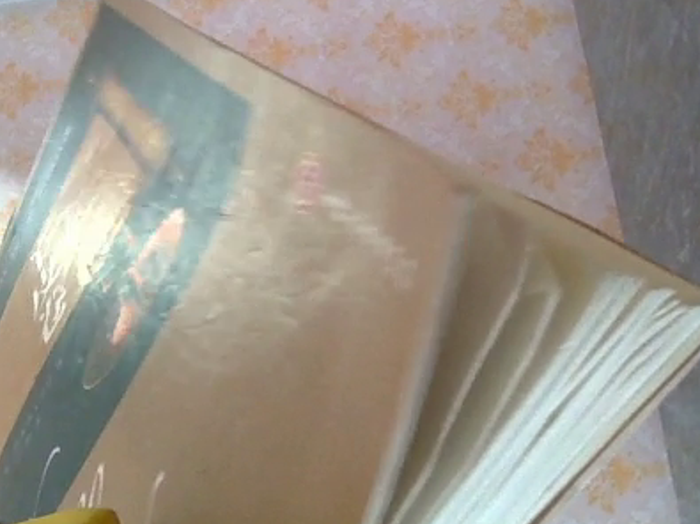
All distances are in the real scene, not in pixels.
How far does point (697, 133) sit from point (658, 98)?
0.058 meters

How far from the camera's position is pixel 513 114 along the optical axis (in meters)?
0.637

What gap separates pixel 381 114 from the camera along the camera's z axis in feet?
2.142

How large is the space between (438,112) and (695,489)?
15.37 inches

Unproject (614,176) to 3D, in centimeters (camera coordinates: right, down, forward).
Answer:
(20.5, -6.7, 52.0)

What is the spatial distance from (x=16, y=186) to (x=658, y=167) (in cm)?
56.3

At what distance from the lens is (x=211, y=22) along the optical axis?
697mm

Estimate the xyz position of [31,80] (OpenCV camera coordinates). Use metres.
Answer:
(-0.302, -0.173, 0.705)

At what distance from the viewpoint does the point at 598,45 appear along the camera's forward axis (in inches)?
20.27

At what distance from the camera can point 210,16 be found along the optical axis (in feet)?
2.292

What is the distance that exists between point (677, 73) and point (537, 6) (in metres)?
0.319

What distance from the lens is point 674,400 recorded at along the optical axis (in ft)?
1.466

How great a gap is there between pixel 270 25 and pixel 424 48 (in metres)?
0.151

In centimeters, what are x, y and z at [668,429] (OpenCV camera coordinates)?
(22.8, 12.0, 46.8)

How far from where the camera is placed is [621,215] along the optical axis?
51.2cm

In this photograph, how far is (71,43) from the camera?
0.710 meters

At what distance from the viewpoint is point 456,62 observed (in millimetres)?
656
